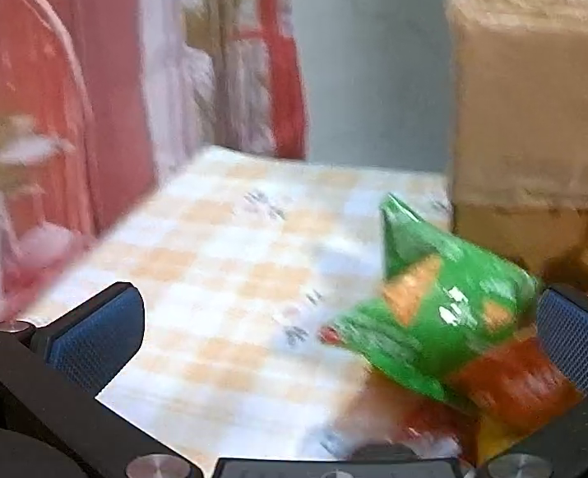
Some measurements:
From the viewpoint, the point at (313, 70) is farther than the point at (477, 20) by approximately 39 inches.
Measured from the camera, the point at (39, 341) is 4 inches away.
The point at (75, 50) lies at roughly 22 inches from the camera.
distance from the point at (465, 30) to the point at (75, 50) is roughly 15 inches
From the look of it, the point at (465, 30) is 13 inches from the camera.
In this photo, of the point at (468, 180) and the point at (217, 231), the more distant one is the point at (217, 231).
distance from the point at (39, 341) to the point at (477, 20) is roughly 12 inches
The Euclidean distance from the point at (468, 180) to the point at (313, 70) measures 40 inches.
